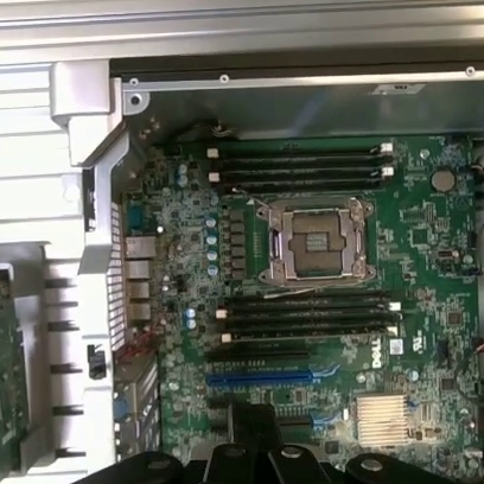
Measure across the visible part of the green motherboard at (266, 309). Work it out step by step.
Physical span ~ 29.0 cm
Endpoints: (147, 312), (476, 305)
Span in pixels = sqrt((476 - 147)**2 + (312 - 305)**2) = 329 px
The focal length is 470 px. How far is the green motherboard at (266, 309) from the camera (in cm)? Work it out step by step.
Depth = focal length * physical span / span in pixels = 470 * 29.0 / 329 = 41.4 cm
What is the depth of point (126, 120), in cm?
26.6
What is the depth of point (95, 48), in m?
0.424
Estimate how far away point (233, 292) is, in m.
0.408
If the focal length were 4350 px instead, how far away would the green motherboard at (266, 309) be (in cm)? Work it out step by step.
Depth = focal length * physical span / span in pixels = 4350 * 29.0 / 329 = 383.4 cm
